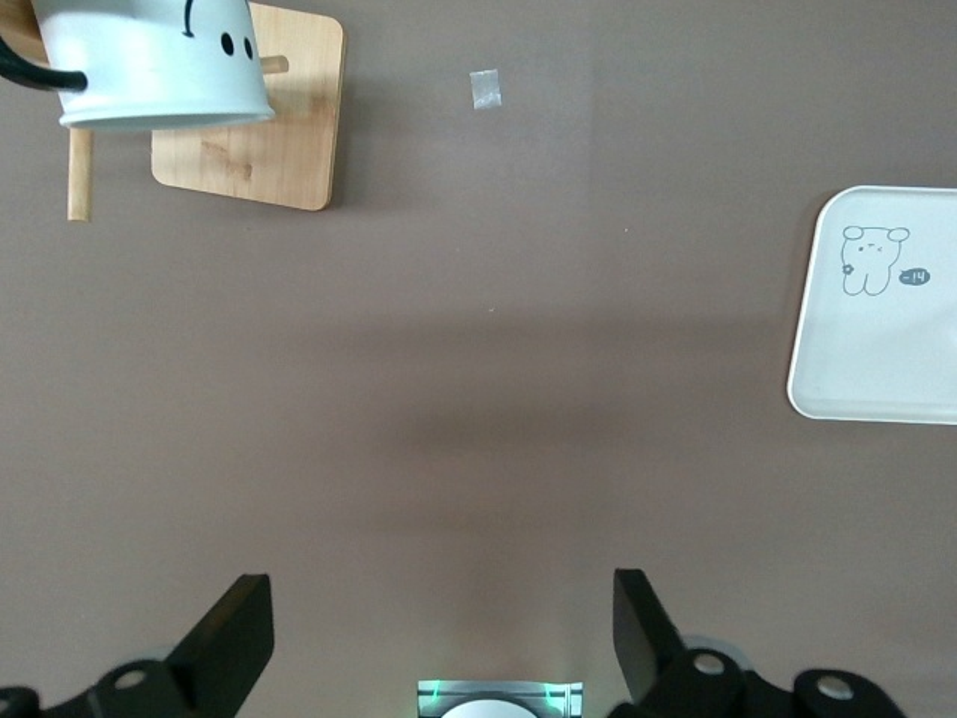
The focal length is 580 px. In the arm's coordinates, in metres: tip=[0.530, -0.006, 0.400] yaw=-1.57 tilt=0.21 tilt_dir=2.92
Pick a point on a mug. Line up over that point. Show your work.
Mug: pixel (141, 63)
Where the gripper would land: (491, 306)
Error right in the picture: about -0.135 m
Error up in the picture: about 0.161 m
Picture right, in the arm's axes = (cos(yaw), sin(yaw)) = (cos(-1.57), sin(-1.57)) = (0.001, -1.000)
Picture up, in the arm's axes = (-sin(yaw), cos(yaw)) = (1.000, 0.001)
Move = error right * picture right + error up * picture up = -0.135 * (0.001, -1.000) + 0.161 * (1.000, 0.001) = (0.161, 0.135) m
Target = tip + move = (0.530, -0.006) + (0.161, 0.135) = (0.691, 0.129) m
Distance to move = sqrt(0.161^2 + 0.135^2) = 0.210 m
Lined up before the move (within 0.02 m)? 0.210 >= 0.02, so no
